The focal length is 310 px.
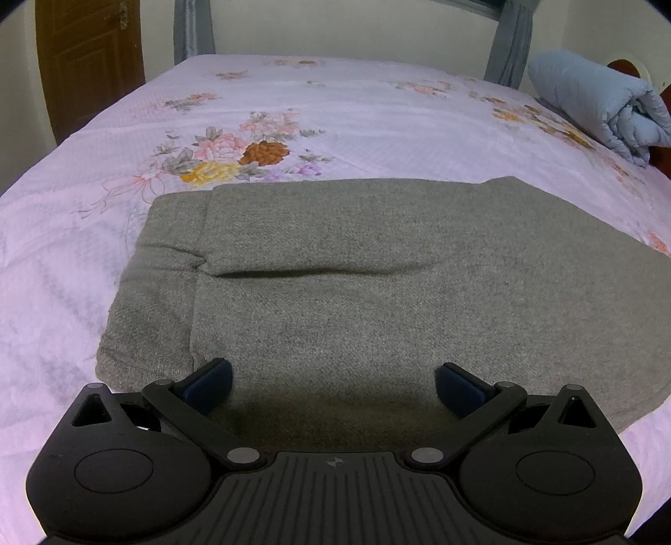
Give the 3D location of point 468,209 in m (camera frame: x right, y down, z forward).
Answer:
(0.108, -0.068, 0.236)

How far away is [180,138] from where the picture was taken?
343 mm

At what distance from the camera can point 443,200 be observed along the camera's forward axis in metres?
0.24

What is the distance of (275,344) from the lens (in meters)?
0.15

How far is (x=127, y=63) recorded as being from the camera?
3.492 ft

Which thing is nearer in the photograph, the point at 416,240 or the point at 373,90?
the point at 416,240

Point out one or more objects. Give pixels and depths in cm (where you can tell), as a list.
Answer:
- brown door (87, 71)
- pink flowered bedsheet (293, 108): 42.4 cm
- rolled light-blue quilt (599, 105)

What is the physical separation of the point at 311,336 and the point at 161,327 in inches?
2.97

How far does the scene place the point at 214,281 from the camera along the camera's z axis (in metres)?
0.16

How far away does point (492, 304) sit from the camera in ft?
0.58

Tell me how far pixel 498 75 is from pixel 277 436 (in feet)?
6.43

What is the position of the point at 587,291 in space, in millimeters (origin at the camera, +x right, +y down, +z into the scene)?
(205, -1, 197)

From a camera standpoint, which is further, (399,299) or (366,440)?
(399,299)

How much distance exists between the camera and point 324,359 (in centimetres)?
14.5

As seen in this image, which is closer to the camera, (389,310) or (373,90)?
(389,310)

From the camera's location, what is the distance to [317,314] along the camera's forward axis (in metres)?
0.16

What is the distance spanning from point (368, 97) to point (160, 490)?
60.4cm

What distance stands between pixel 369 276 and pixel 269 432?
0.10m
